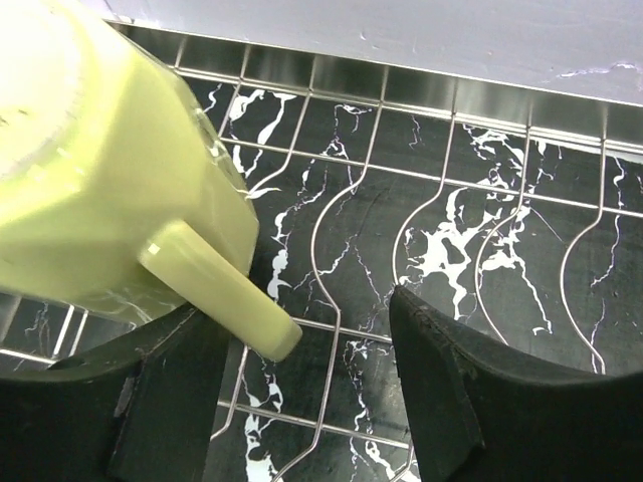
Between the pale yellow mug at <100, 192> and the surface at <444, 103>, what's the distance? Tell me briefly.
~22.6 cm

Distance between the surface at <540, 156> and the surface at <267, 192> please
Tell me briefly.
I get 17.4 cm.

The pale yellow mug at <100, 192> is how far from the camera? Tell me briefly.
About 9.1 cm.

Give me the depth of the surface at <267, 192>. Tell me briefly.
Around 24.6 cm.

What's the range from the camera to the surface at <540, 156>? Tell me briefly.
Around 24.8 cm.

